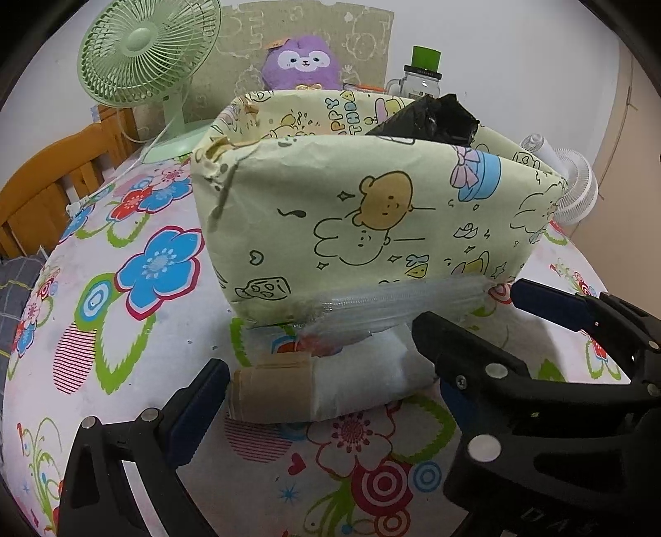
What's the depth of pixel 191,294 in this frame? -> 0.147 m
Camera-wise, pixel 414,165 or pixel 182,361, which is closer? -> Pixel 414,165
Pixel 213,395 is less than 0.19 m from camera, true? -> Yep
